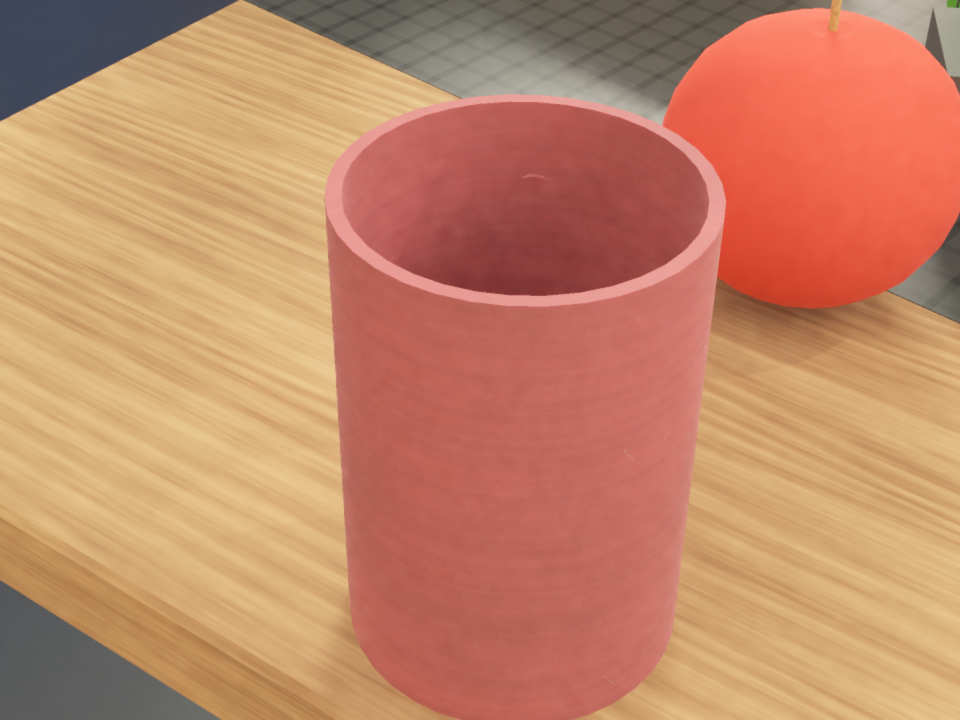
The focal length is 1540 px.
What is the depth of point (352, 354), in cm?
28.2
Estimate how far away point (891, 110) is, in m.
0.387
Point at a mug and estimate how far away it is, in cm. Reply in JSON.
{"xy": [519, 401], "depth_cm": 26.6}
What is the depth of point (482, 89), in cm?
53.8
